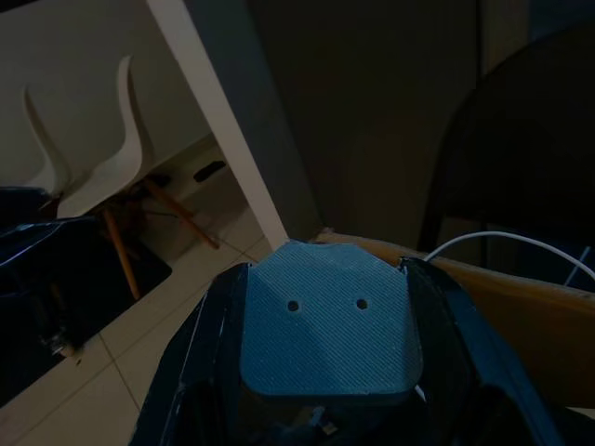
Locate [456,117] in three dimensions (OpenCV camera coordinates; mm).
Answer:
(162, -102, 382)

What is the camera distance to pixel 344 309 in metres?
0.100

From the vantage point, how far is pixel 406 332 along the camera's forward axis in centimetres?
9.5

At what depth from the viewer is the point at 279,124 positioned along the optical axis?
86.5 centimetres

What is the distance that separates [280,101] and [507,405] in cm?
83.8

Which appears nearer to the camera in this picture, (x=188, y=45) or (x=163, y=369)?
(x=163, y=369)

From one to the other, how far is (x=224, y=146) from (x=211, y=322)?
88.5 centimetres

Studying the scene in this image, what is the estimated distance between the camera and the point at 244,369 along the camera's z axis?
91 mm

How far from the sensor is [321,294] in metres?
0.104

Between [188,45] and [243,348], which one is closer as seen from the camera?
[243,348]

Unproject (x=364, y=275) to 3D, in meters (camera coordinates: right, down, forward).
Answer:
(0.019, 0.016, 0.107)

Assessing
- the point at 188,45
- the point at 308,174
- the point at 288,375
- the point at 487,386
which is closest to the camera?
the point at 487,386

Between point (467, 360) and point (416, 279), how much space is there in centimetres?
3.1

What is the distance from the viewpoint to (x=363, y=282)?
0.345ft

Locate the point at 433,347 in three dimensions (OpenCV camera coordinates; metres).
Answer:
(0.031, 0.029, 0.085)

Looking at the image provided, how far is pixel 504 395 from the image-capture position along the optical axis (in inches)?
2.56

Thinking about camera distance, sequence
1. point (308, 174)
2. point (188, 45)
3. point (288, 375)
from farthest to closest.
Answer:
point (308, 174)
point (188, 45)
point (288, 375)

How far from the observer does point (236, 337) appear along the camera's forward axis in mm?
91

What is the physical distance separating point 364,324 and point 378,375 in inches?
0.51

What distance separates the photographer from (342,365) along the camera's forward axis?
0.091 meters

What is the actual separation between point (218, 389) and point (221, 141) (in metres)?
0.899

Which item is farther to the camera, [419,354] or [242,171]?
[242,171]
